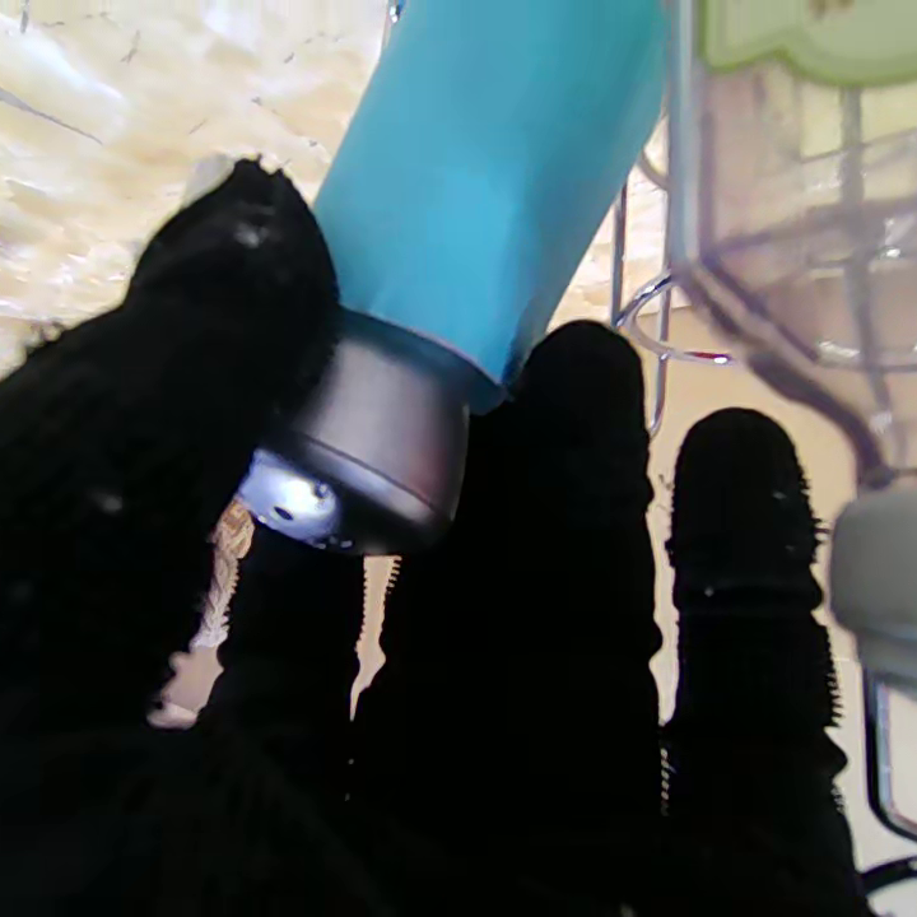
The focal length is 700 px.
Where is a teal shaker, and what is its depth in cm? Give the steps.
Location: (511, 103)
Edges: (318, 197), (557, 305)
Size in pixels = √((557 - 318)² + (305 - 197)²) = 262 px
Real size ≈ 4.0 cm
Depth = focal length × real size / size in pixels = 700 × 4.0 / 262 = 10.7 cm
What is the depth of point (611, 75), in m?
0.10
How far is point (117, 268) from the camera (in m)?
0.32
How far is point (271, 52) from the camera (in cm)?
17.6
